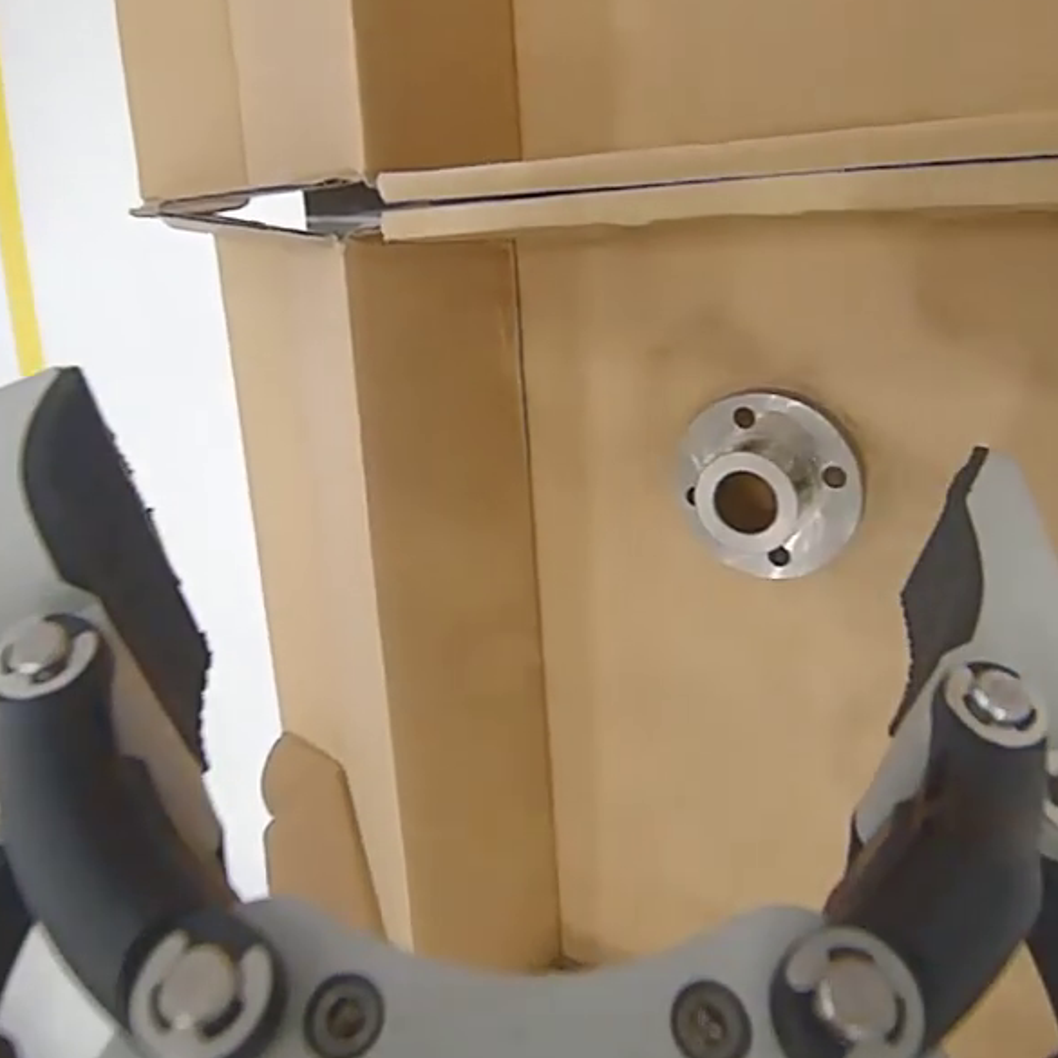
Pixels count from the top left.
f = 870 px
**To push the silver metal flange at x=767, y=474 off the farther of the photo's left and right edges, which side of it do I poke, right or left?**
Right.

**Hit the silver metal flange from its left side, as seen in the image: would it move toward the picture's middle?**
No.

